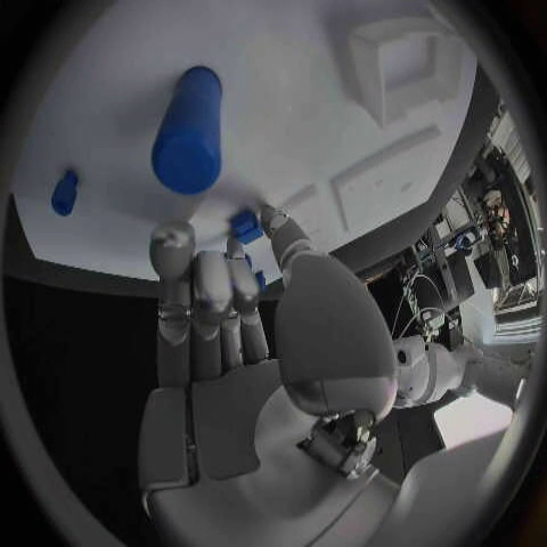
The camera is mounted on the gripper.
Operator: Length of the straight line joining the tall blue cylinder located at (x=187, y=130) and the small blue plastic peg located at (x=244, y=225)?
A) 4.7 cm
B) 10.3 cm
Robot: B) 10.3 cm
Operator: How do the tall blue cylinder located at (x=187, y=130) and point (x=377, y=193) compare, which is closer to the camera?
A) the tall blue cylinder located at (x=187, y=130)
B) point (x=377, y=193)
Robot: A) the tall blue cylinder located at (x=187, y=130)
Operator: Depth to point (x=131, y=264), please.
A) 22.1 cm
B) 13.2 cm
Robot: B) 13.2 cm
Operator: In terms of depth, which comes first from the camera: point (x=270, y=270) or the small blue plastic peg located at (x=244, y=225)?
A) the small blue plastic peg located at (x=244, y=225)
B) point (x=270, y=270)
Robot: A) the small blue plastic peg located at (x=244, y=225)
Operator: What's the camera's distance to point (x=308, y=145)?
A) 15.5 cm
B) 8.5 cm
Robot: B) 8.5 cm
Operator: What's the depth to point (x=393, y=184)?
A) 22.3 cm
B) 12.0 cm
Robot: B) 12.0 cm
